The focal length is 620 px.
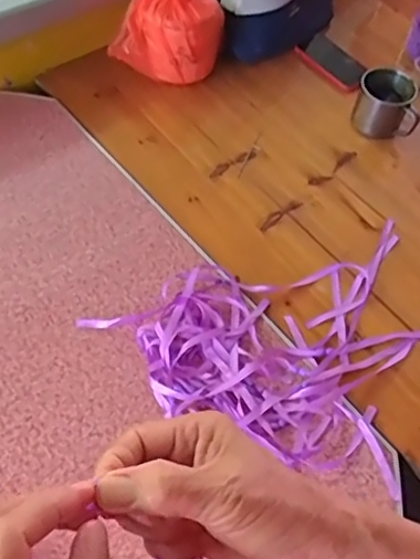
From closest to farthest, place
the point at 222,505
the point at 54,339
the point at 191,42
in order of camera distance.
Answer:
the point at 222,505 < the point at 54,339 < the point at 191,42

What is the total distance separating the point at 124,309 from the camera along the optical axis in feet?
2.497

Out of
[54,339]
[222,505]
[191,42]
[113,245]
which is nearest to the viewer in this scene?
[222,505]

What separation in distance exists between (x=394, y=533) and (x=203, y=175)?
2.115 feet

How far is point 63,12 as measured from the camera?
3.116ft

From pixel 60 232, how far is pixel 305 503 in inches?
23.24

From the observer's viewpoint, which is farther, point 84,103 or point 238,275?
point 84,103

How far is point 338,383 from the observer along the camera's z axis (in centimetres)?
72.8

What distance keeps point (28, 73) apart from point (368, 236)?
22.83 inches

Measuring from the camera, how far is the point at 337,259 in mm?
837

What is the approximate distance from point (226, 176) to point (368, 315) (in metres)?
0.287

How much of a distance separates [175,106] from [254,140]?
0.142 m

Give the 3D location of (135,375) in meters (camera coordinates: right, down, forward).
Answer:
(-0.087, 0.111, 0.715)

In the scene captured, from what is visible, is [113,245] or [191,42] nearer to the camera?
[113,245]

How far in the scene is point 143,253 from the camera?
0.809m

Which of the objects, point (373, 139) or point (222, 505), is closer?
point (222, 505)

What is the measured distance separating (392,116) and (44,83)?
1.786 ft

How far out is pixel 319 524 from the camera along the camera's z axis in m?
0.304

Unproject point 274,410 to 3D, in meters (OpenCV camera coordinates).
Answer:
(0.073, 0.148, 0.703)

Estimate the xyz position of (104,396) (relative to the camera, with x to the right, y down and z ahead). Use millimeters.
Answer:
(-120, 132, 701)

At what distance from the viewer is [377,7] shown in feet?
4.094

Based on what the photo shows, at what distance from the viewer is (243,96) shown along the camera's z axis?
1.000 m

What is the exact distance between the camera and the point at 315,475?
66.8cm
